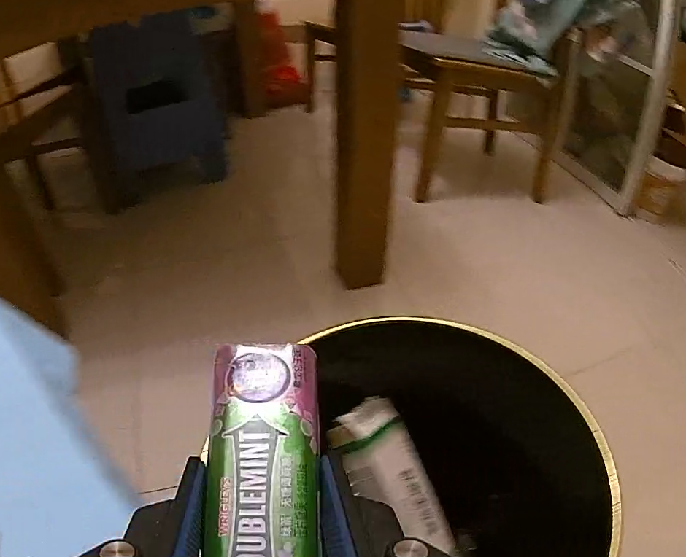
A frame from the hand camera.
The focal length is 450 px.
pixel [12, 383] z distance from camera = 21 cm
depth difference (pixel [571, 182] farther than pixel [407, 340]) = 122 cm
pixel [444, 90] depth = 106 cm
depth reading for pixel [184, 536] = 7 cm
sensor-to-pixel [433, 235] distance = 116 cm
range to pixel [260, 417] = 11 cm
